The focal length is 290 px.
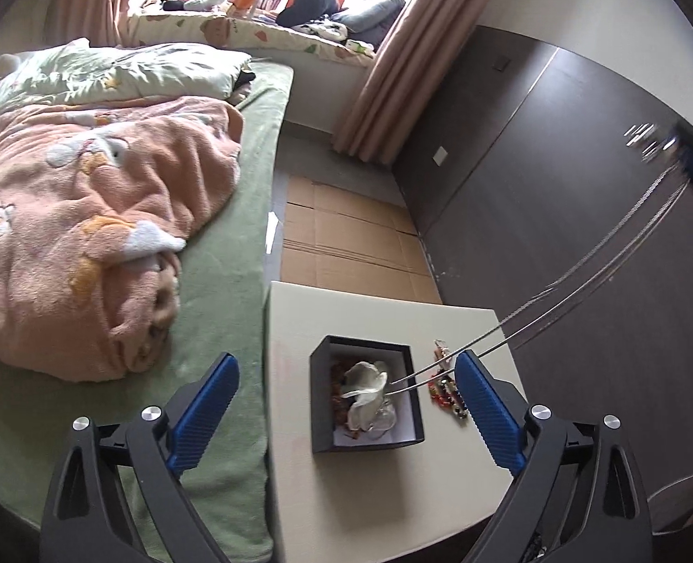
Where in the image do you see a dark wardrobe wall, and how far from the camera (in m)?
(554, 186), 0.729 m

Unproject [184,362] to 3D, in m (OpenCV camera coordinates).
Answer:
(-0.170, 0.086, 0.257)

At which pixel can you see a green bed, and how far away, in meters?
[233,265], 0.360 meters

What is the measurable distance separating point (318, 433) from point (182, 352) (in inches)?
6.49

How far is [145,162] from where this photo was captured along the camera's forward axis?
0.29 meters

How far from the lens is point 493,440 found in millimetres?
75

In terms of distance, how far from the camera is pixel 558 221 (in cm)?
71.4

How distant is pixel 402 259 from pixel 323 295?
0.93 metres

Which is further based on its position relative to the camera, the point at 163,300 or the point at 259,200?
the point at 259,200

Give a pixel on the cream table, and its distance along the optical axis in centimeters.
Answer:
(382,488), 25.7 centimeters

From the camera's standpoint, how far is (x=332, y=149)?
1.68 m

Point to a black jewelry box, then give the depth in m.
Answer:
(319, 396), 0.272 m

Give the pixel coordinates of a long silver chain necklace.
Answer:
(575, 292)

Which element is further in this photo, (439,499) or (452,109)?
(452,109)

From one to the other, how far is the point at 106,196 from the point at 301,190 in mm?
1103

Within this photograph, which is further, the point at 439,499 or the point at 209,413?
the point at 439,499

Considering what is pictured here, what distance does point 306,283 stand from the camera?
38.38 inches

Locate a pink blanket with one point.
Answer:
(90,219)

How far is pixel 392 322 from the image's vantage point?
416 millimetres

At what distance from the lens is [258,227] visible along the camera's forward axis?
1.410 feet

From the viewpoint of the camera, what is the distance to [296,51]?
45.88 inches

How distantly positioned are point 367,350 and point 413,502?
7.87 inches

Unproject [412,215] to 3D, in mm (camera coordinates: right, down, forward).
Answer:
(366, -364, 1521)
